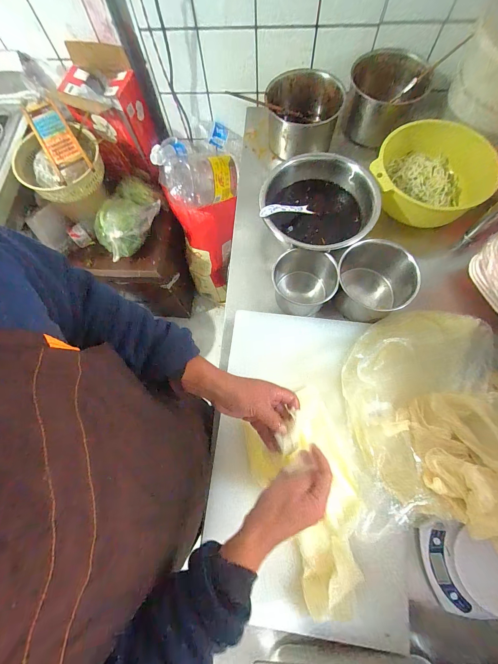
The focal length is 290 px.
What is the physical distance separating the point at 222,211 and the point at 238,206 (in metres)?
0.069

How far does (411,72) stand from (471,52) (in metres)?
0.138

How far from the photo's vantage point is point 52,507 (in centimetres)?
17.4

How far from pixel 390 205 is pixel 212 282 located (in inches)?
34.51

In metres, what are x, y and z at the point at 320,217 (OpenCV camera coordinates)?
(0.174, -0.278, 0.699)

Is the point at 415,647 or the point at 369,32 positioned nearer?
the point at 415,647

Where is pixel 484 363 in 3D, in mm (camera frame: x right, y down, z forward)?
(452, 61, 552)

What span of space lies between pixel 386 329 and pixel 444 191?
396 millimetres

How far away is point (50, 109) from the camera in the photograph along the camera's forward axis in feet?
3.165

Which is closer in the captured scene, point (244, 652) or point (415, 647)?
point (415, 647)

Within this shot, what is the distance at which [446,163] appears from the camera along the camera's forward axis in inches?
29.13

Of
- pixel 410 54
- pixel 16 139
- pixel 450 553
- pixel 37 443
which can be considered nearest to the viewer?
pixel 37 443

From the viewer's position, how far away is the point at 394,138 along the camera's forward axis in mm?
708

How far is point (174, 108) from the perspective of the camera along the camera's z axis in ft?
3.286

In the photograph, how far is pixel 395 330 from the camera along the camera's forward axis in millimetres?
602

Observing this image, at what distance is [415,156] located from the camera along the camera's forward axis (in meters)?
0.734

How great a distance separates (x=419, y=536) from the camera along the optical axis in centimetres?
51.6

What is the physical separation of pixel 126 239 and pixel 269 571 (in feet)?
3.319

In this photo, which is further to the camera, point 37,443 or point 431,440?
point 431,440

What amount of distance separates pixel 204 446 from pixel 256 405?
14.7cm

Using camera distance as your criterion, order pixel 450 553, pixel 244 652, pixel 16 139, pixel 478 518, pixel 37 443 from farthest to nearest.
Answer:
pixel 16 139 > pixel 244 652 > pixel 450 553 > pixel 478 518 > pixel 37 443

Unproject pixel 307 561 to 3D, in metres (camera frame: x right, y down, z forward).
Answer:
(0.102, 0.400, 0.501)

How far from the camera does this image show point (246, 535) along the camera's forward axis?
34.2cm
